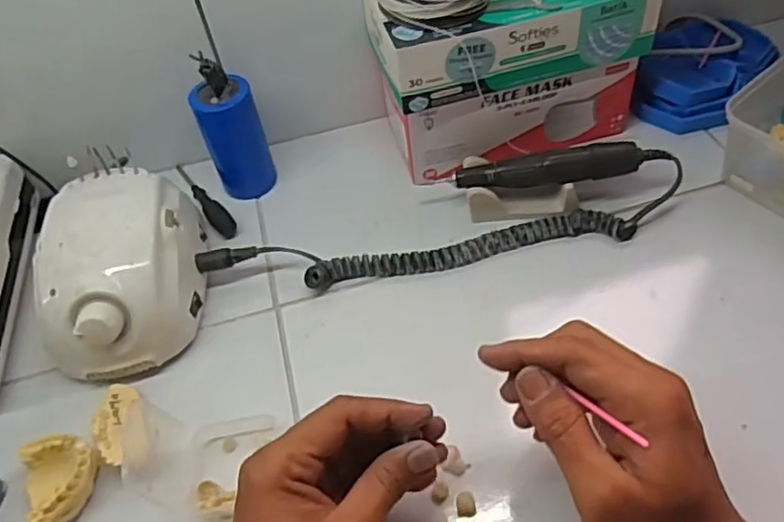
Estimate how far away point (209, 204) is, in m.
0.583
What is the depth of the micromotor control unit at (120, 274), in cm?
48.7
